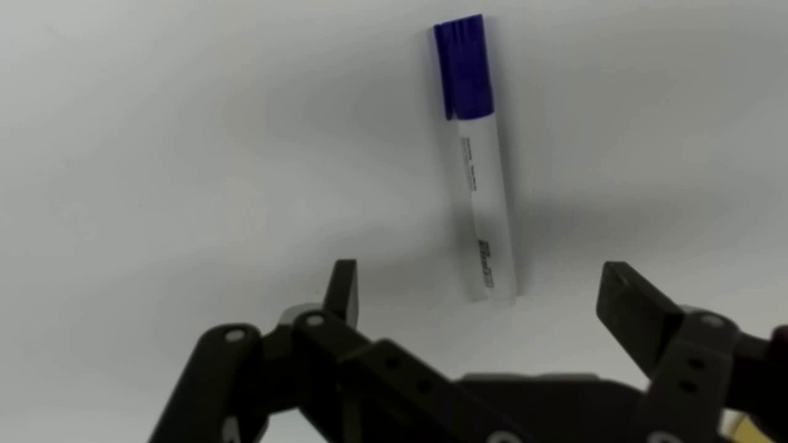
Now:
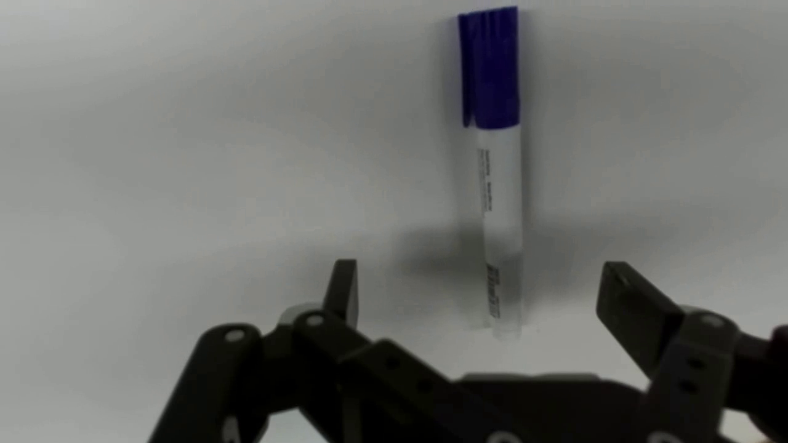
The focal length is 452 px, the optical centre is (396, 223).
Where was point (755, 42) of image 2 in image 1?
[693, 28]
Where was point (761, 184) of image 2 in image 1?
[718, 153]
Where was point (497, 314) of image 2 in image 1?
[491, 284]
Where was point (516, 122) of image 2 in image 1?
[490, 111]
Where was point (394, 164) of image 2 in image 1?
[390, 156]
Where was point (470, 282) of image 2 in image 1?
[463, 256]
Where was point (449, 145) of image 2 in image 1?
[436, 136]
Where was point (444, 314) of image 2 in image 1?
[445, 290]
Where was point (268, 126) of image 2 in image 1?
[280, 131]
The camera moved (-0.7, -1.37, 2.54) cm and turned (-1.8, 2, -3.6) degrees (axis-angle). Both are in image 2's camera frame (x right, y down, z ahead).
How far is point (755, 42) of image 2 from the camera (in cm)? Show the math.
In image 1: (693, 28)
Lens distortion: small
With the camera's turn undone = (693, 28) rotated by (1.8, -2, 3.6) degrees = (687, 34)
Parallax in x = 687 − 755 = -68 px
Pixels from centre = 687 − 396 = 291 px
Depth = (focal length × move right − pixels from centre × move ahead) / parallax = (452 × (-0.7) − 291 × 2.54) / (-68) = (-316.4 − 739.14) / (-68) = -1055.54 / (-68) = 15.5 cm
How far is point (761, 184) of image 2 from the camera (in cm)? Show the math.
In image 1: (718, 153)
Lens distortion: small
With the camera's turn undone = (718, 153) rotated by (1.8, -2, 3.6) degrees = (700, 160)
Parallax in x = 700 − 761 = -61 px
Pixels from centre = 700 − 396 = 304 px
Depth = (focal length × move right − pixels from centre × move ahead) / parallax = (452 × (-0.7) − 304 × 2.54) / (-61) = (-316.4 − 772.16) / (-61) = -1088.56 / (-61) = 17.8 cm
